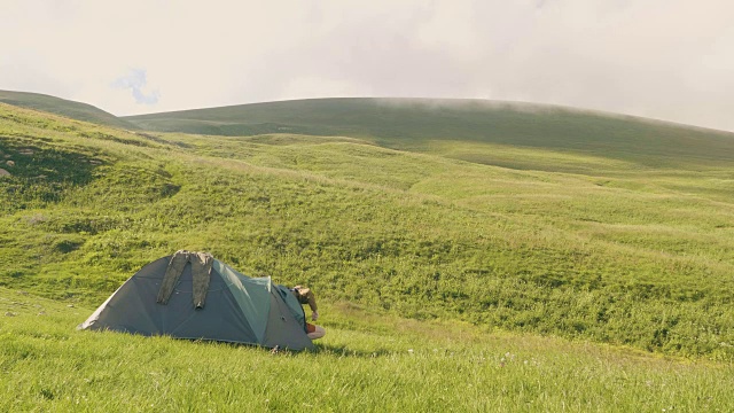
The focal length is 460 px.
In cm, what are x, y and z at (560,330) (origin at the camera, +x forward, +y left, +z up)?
(2256, -943, -607)

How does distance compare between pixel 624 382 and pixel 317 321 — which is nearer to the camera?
pixel 624 382

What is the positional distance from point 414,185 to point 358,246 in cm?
4375

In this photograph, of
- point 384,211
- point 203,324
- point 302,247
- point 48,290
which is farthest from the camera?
point 384,211

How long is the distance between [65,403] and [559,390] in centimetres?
539

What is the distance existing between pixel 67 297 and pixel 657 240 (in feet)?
149

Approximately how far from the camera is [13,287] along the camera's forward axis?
21047mm

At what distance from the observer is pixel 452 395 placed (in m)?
5.32

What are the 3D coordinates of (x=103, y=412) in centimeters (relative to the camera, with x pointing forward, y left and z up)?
(401, 228, -179)

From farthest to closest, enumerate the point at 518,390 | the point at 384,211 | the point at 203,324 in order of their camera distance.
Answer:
the point at 384,211 → the point at 203,324 → the point at 518,390

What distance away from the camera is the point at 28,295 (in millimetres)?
19672

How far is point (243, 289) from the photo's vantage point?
13.4 metres

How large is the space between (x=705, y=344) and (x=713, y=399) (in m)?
20.4

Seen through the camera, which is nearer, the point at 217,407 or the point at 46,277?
the point at 217,407

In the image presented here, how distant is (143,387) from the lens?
17.0 feet

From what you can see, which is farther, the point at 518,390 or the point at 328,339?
the point at 328,339

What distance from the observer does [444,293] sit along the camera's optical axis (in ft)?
84.1

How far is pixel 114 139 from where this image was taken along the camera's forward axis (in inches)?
2520

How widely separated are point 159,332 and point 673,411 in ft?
38.8

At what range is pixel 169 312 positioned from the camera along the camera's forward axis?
13023mm

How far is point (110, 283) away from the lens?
22797mm

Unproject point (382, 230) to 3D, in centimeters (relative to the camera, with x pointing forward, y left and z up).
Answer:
(3384, -113, -172)

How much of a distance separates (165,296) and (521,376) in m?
10.3
